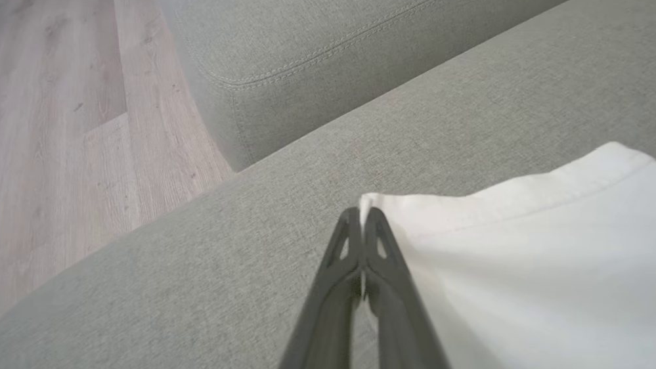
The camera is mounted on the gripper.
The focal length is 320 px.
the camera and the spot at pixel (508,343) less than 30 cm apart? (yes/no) yes
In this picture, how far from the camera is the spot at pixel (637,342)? ~10.1 cm
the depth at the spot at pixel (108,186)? ~78.9 cm
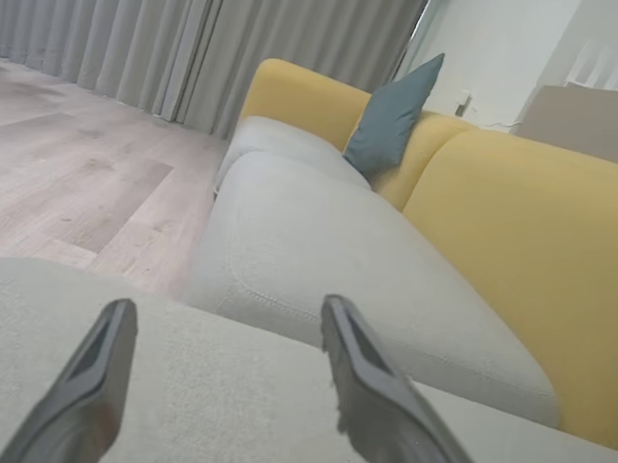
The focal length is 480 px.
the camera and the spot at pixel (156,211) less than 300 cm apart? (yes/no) yes
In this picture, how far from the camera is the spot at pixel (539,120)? ~181.9 cm
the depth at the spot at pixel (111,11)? ~334.5 cm
